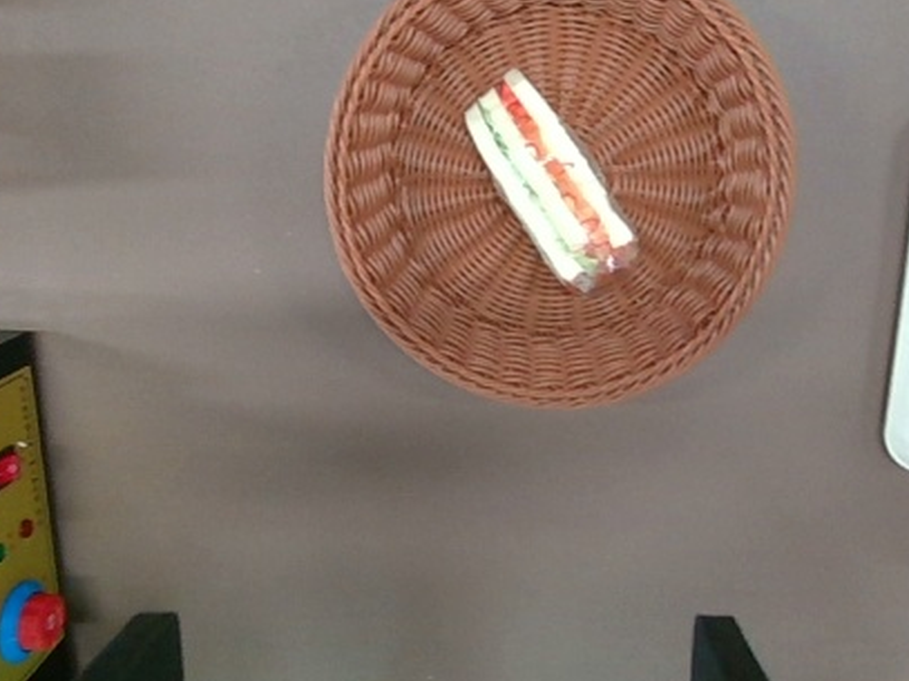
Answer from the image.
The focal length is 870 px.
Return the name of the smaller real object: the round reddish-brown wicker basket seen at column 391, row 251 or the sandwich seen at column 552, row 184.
the sandwich
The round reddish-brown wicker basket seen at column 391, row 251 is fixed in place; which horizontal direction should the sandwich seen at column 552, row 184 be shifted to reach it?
left
